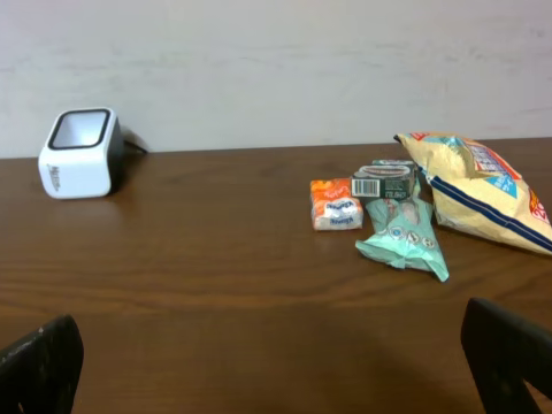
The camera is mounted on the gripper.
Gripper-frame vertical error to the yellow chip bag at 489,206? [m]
Down: 0.074 metres
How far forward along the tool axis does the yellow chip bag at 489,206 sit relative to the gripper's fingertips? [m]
About 0.246 metres
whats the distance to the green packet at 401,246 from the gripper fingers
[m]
About 0.274 metres
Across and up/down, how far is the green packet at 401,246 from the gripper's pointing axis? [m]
Right: 0.125 metres, down: 0.103 metres
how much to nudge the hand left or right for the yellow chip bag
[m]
Right: 0.211 metres
